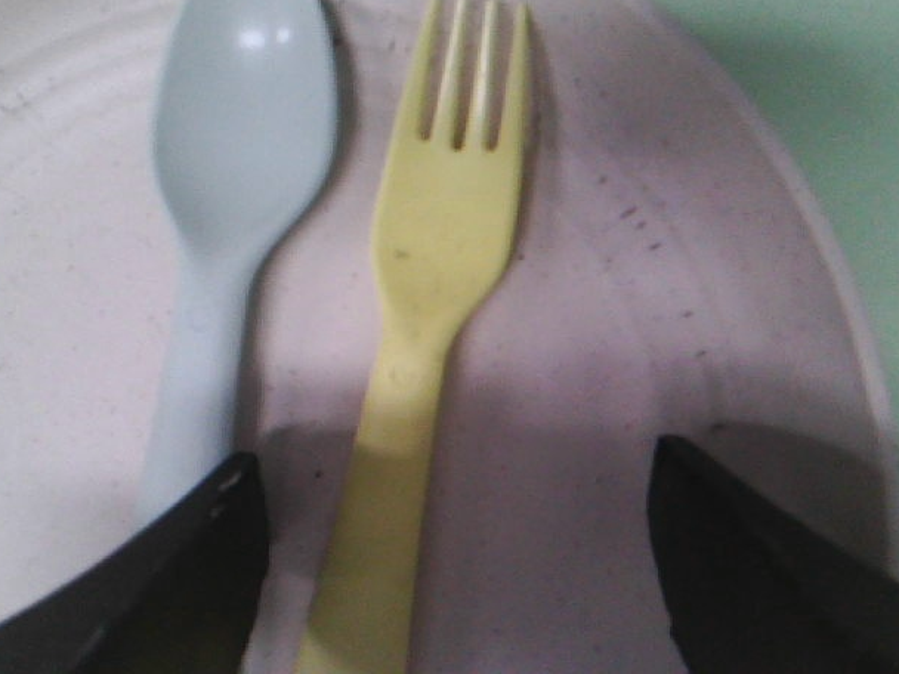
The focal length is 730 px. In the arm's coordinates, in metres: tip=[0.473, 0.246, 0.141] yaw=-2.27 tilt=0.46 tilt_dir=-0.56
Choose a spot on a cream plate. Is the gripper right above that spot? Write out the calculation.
Cream plate: at (676, 296)
Going straight down, the gripper lands at: (473, 487)
Offset right in the image ≈ 0.038 m
Offset up in the image ≈ 0.034 m
Image right, in the arm's axes = (cos(yaw), sin(yaw)) = (cos(-2.27), sin(-2.27)) = (-0.644, -0.765)
Image up, in the arm's axes = (-sin(yaw), cos(yaw)) = (0.765, -0.644)
Move = offset right · image right + offset up · image up = 0.038 · (-0.644, -0.765) + 0.034 · (0.765, -0.644) = (0.002, -0.051) m
New position = tip + move = (0.473, 0.246) + (0.002, -0.051) = (0.475, 0.195) m
Distance to move = √(0.002² + (-0.051)²) = 0.051 m
Lined up (within 0.02 m)? 0.051 ≥ 0.02, so no
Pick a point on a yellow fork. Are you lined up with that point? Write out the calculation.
Yellow fork: at (448, 194)
Going straight down, the gripper lands at: (473, 487)
Offset right in the image ≈ -0.003 m
Offset up in the image ≈ 0.053 m
Image right, in the arm's axes = (cos(yaw), sin(yaw)) = (cos(-2.27), sin(-2.27)) = (-0.644, -0.765)
Image up, in the arm's axes = (-sin(yaw), cos(yaw)) = (0.765, -0.644)
Move = offset right · image right + offset up · image up = -0.003 · (-0.644, -0.765) + 0.053 · (0.765, -0.644) = (0.042, -0.032) m
New position = tip + move = (0.473, 0.246) + (0.042, -0.032) = (0.515, 0.214) m
Distance to move = √(0.042² + (-0.032)²) = 0.053 m
Lined up (within 0.02 m)? 0.053 ≥ 0.02, so no
